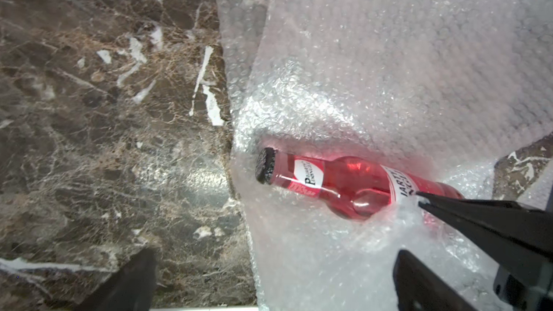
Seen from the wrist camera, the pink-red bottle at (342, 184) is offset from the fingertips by 57 millimetres to the right.
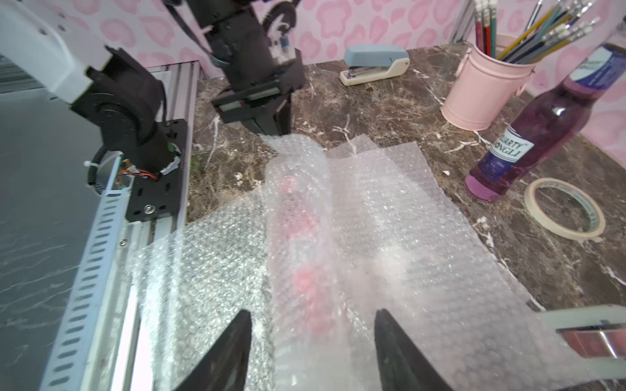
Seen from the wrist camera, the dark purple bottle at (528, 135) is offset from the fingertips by 239 millimetres to the right.
